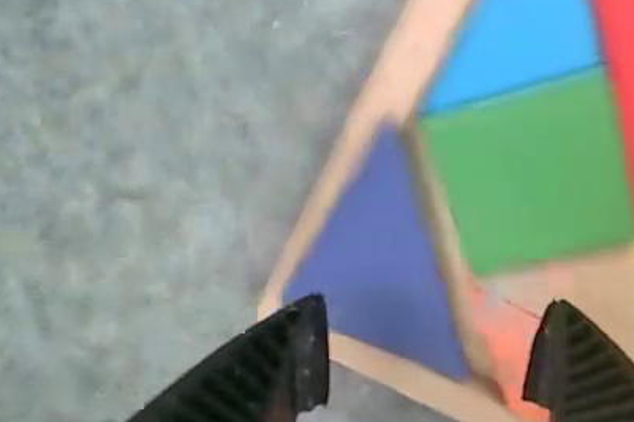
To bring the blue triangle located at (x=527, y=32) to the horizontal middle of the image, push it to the left.
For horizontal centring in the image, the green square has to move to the left.
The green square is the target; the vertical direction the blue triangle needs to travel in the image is down.
